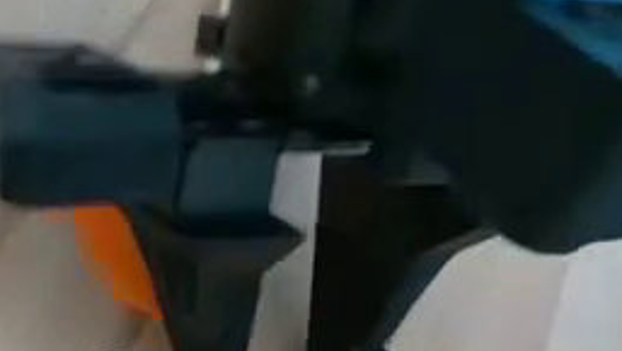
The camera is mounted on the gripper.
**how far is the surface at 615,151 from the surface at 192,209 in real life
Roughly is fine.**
3 inches

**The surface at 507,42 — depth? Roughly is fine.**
6 inches

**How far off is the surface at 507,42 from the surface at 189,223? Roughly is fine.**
3 inches

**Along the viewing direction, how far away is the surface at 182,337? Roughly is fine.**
7 inches

